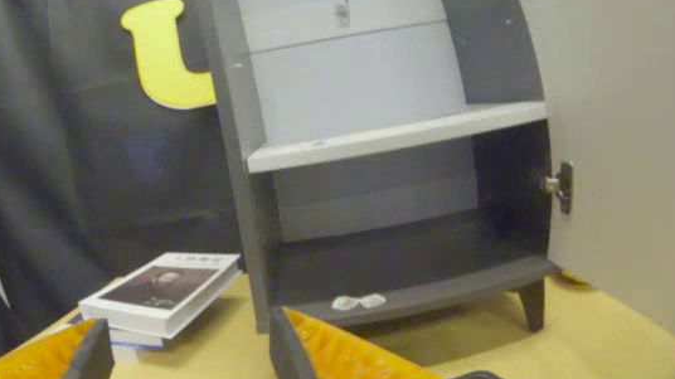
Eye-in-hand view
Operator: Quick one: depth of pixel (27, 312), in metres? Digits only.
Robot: 0.860
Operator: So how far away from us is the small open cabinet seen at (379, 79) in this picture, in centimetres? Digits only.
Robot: 66.0
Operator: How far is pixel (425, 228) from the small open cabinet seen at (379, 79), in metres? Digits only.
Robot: 0.284
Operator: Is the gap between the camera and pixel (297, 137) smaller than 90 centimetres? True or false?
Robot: True.
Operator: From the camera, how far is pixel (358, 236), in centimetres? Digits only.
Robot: 66.5
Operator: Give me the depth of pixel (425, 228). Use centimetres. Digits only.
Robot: 65.3
